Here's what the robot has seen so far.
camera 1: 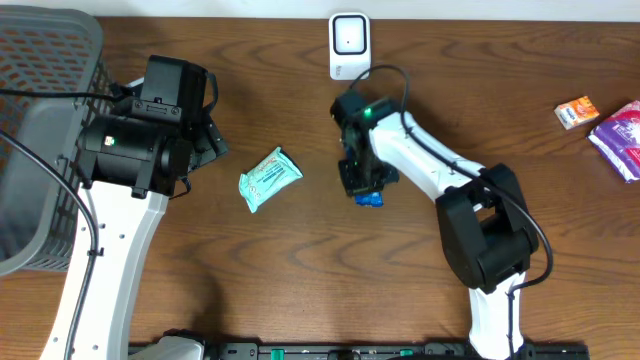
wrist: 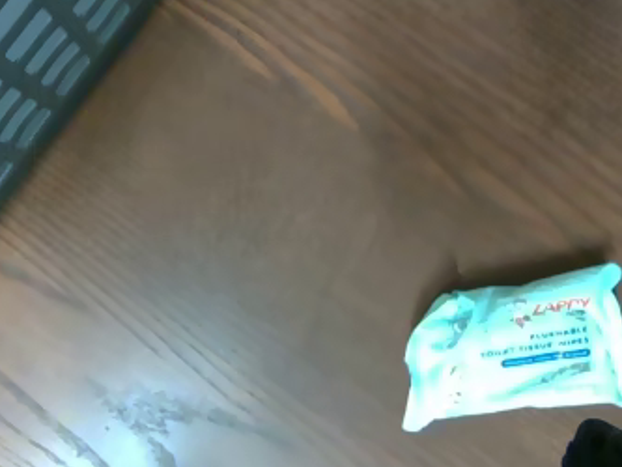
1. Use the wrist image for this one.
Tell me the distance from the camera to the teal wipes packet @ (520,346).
34.5 cm.
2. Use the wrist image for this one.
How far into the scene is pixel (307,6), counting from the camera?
38.0 cm.
